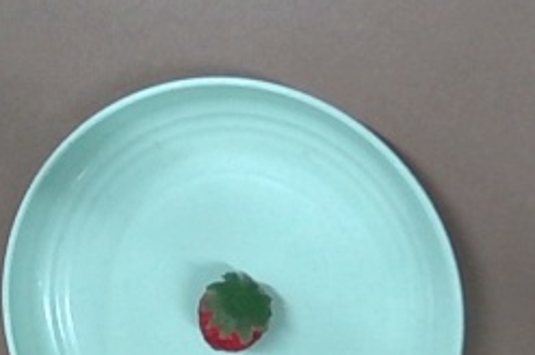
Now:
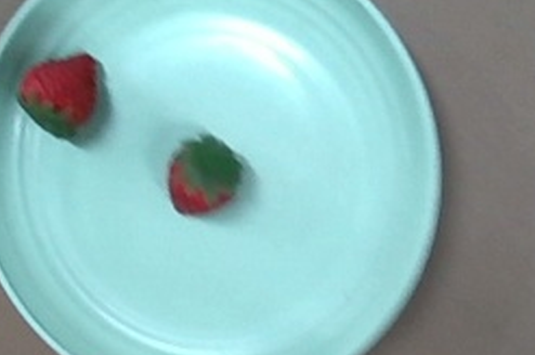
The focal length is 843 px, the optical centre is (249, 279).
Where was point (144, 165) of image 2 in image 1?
[172, 305]
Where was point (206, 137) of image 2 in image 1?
[230, 275]
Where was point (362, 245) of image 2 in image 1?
out of view
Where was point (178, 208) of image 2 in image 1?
[210, 343]
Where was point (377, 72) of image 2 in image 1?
[386, 191]
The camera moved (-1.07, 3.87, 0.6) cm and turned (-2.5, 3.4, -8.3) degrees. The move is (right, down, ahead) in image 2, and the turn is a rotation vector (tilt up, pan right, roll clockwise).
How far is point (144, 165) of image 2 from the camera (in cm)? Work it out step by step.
Same point in image 1: (172, 305)
Lens distortion: small
Without the rotation = (172, 305) rotated by (2.5, -3.4, 8.3) degrees = (121, 253)
Parallax in y = 253 - 165 = 88 px
Pixels from centre = 253 - 279 = -26 px
Depth = (focal length × move down - pixels from centre × move ahead) / parallax = (843 × 3.87 - (-26) × 0.6) / 88 = (3262.41 - (-15.6)) / 88 = 3278.01 / 88 = 37.3 cm
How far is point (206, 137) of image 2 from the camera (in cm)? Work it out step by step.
Same point in image 1: (230, 275)
Lens distortion: small
Without the rotation = (230, 275) rotated by (2.5, -3.4, 8.3) degrees = (183, 232)
Parallax in y = 232 - 137 = 95 px
Pixels from centre = 232 - 279 = -47 px
Depth = (focal length × move down - pixels from centre × move ahead) / parallax = (843 × 3.87 - (-47) × 0.6) / 95 = (3262.41 - (-28.2)) / 95 = 3290.61 / 95 = 34.6 cm
